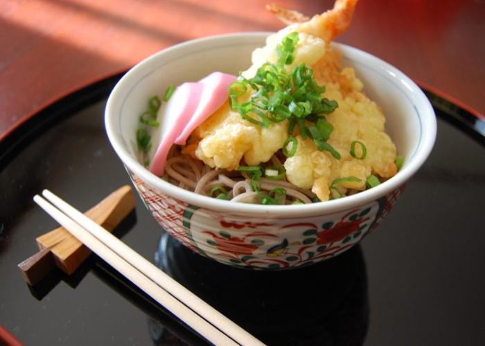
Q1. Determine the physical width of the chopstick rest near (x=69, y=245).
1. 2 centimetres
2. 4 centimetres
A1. 1

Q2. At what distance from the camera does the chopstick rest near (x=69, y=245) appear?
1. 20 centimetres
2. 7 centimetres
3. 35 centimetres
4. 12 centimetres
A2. 3

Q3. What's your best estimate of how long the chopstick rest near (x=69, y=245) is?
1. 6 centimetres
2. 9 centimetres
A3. 1

